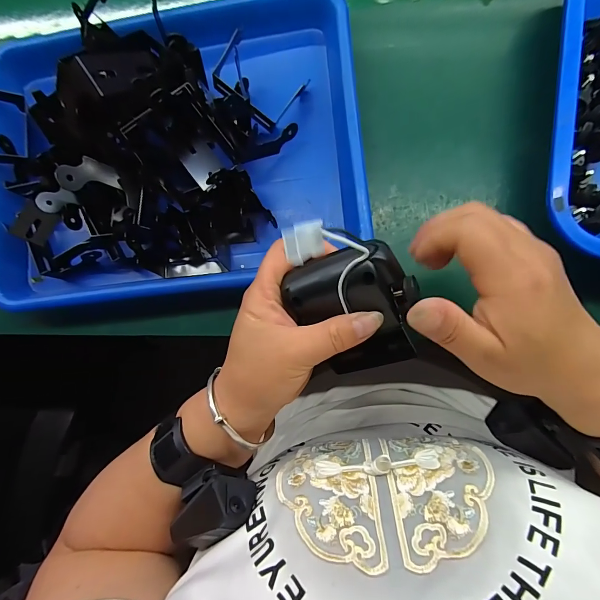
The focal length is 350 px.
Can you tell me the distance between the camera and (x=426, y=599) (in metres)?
0.168

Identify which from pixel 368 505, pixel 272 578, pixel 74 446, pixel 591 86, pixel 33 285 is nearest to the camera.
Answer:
pixel 272 578

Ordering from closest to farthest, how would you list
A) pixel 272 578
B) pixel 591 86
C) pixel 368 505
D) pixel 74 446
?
pixel 272 578 → pixel 368 505 → pixel 591 86 → pixel 74 446

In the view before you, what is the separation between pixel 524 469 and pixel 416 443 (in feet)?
0.208

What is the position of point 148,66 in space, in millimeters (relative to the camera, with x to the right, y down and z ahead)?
(-108, -167, 258)

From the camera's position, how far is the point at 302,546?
18.3 centimetres

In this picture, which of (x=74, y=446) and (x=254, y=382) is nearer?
(x=254, y=382)

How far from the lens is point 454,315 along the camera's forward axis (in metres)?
0.172

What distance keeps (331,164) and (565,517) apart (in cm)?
28.5

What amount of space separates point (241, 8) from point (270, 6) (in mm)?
25

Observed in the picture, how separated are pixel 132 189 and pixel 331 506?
0.830ft

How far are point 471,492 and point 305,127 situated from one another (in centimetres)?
30.2

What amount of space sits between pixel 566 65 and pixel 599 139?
0.063 metres

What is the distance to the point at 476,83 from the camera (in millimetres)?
304

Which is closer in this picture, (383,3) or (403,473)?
(403,473)

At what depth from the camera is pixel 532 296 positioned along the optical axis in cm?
17.0

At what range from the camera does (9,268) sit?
0.311 metres

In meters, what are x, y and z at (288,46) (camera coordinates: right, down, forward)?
(-0.011, -0.228, 0.326)

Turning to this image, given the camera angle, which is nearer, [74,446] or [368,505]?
[368,505]

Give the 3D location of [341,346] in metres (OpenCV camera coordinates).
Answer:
(0.024, 0.027, 0.203)

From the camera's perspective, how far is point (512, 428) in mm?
235

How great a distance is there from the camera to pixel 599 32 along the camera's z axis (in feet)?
0.919

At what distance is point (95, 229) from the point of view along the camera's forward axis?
29.5 cm
